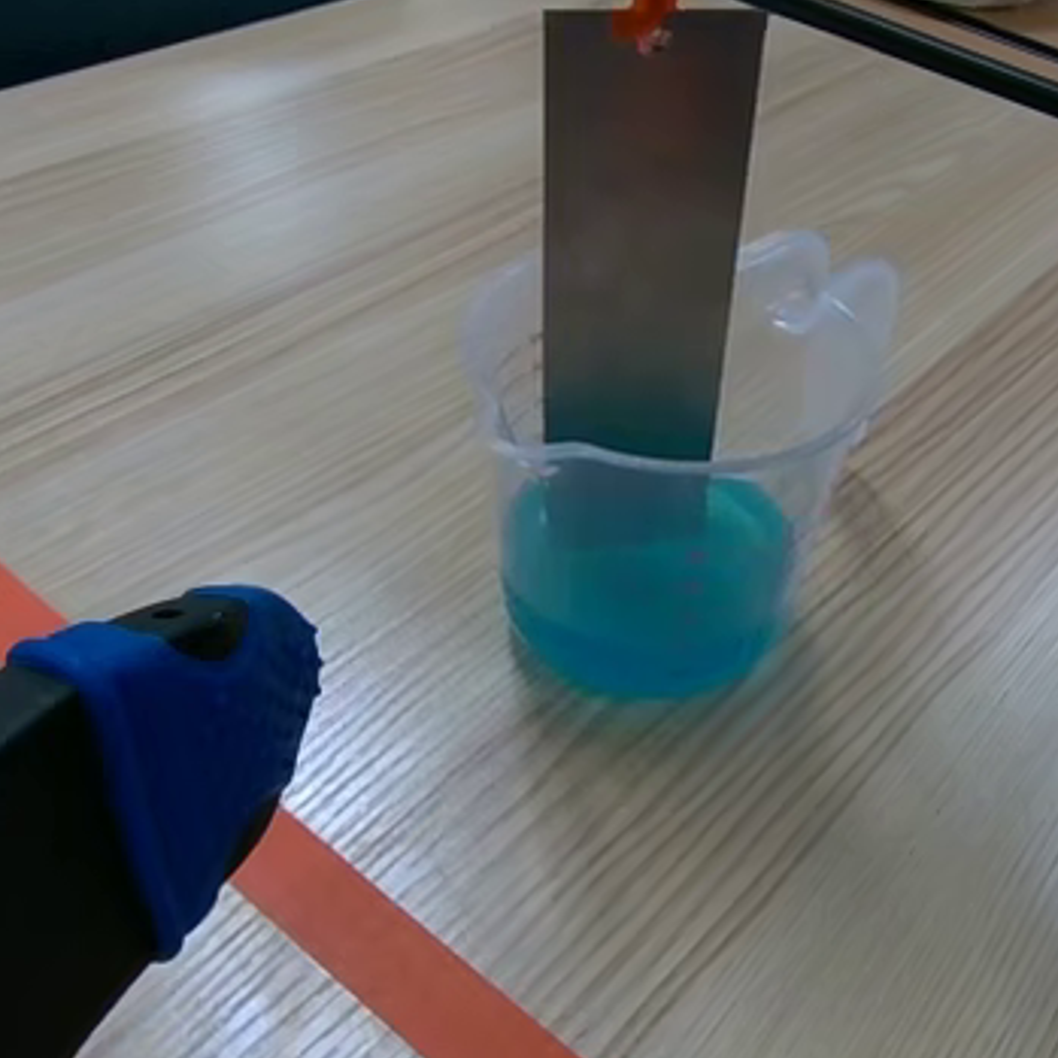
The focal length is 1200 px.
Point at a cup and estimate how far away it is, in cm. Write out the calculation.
Location: (647, 565)
Endpoints: (498, 488), (848, 453)
Size in pixels = sqrt((848 - 498)**2 + (488 - 453)**2) = 352 px
True size ~ 7.7 cm
Depth = focal length * true size / size in pixels = 1200 * 7.7 / 352 = 26.2 cm
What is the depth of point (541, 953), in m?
0.251
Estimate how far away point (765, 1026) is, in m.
0.245
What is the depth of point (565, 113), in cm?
22.2
